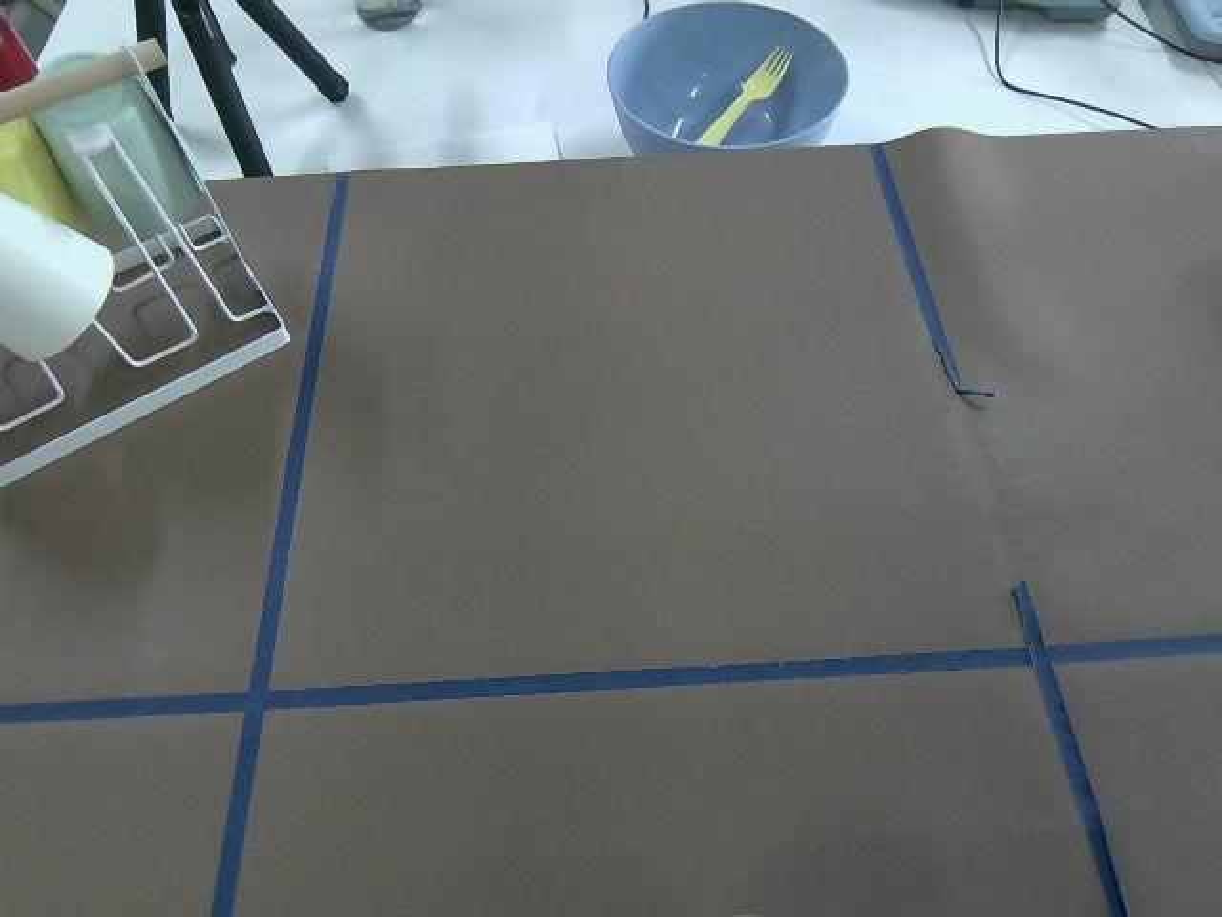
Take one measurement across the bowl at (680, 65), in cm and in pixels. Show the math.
Physical size ≈ 19.3 cm
Edges: (610, 82), (846, 69)
Apparent size = √((846 - 610)² + (82 - 69)²) = 236 px
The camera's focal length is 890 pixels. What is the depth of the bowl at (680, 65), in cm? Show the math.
Depth = focal length × physical size / apparent size = 890 × 19.3 / 236 = 72.8 cm
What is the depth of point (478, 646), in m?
0.47
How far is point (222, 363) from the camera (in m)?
0.56
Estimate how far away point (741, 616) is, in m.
0.47
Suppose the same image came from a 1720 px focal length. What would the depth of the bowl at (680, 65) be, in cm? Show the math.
Depth = focal length × physical size / apparent size = 1720 × 19.3 / 236 = 140.7 cm
